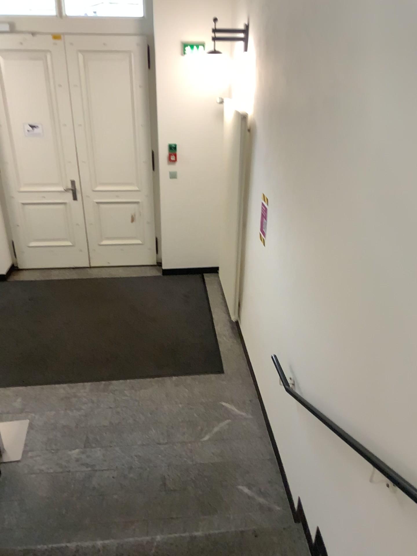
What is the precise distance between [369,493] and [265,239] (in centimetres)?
210

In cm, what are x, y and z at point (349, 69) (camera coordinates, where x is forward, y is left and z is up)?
(190, -58, 83)

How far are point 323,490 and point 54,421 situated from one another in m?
2.19

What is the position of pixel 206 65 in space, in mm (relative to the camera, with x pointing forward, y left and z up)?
(4020, 11, 1799)

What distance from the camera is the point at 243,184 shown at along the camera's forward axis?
4.19 meters

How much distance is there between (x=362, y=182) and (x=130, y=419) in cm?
270

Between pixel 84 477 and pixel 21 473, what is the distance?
447 millimetres

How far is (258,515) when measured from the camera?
2.89 metres

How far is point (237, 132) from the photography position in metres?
4.17

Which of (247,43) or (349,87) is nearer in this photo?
(349,87)

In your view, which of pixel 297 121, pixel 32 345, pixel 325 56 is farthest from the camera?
pixel 32 345

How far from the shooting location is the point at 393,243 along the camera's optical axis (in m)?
1.57

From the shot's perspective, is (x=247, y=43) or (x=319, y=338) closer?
(x=319, y=338)

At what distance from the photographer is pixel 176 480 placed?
10.3ft

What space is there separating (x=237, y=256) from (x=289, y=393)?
5.94 feet

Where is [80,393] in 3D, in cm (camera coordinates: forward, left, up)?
(393, 108, -103)

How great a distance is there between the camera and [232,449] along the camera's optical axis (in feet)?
11.1

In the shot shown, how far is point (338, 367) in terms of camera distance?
6.94ft

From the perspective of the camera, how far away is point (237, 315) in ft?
16.0

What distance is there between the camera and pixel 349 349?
1.98 metres

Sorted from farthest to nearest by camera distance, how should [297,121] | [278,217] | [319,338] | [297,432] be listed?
[278,217], [297,432], [297,121], [319,338]

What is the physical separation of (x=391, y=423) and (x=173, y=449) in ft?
6.95
